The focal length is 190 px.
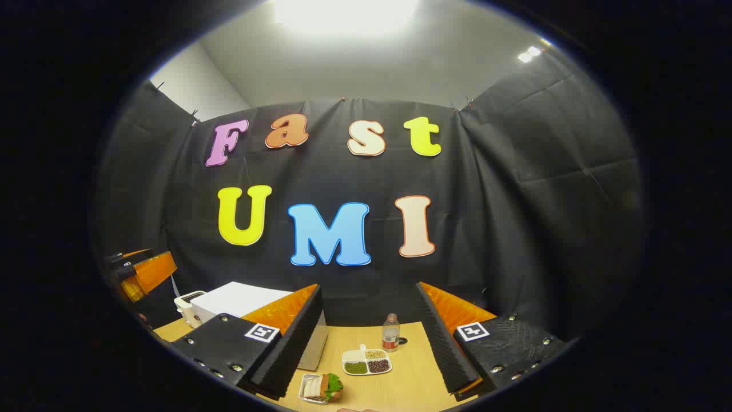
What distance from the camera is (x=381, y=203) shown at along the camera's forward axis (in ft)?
2.605

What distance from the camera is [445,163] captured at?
85.1 cm

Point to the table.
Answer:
(400, 389)

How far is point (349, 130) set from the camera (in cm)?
83.6

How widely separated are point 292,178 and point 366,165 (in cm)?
34.5

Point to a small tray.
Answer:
(304, 389)

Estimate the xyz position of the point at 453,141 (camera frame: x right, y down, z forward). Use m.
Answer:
(0.481, -0.433, 0.872)

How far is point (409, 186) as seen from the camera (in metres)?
0.821

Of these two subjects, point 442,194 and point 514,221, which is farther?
point 442,194

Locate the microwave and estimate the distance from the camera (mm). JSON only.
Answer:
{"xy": [234, 300], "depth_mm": 426}

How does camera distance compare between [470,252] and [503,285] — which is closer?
[503,285]

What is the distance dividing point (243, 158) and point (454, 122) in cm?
121.5

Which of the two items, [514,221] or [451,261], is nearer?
[514,221]

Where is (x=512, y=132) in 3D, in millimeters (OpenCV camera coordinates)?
(665, -400, 560)

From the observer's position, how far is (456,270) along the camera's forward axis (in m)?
0.740

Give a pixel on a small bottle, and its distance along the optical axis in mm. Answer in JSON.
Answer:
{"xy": [390, 331], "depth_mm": 472}

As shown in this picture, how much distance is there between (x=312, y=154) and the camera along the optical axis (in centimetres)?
79.6

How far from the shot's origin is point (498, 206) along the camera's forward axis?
672 mm

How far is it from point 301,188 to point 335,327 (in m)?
0.719

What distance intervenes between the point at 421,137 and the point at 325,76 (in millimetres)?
1607

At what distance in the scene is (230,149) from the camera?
0.742 meters
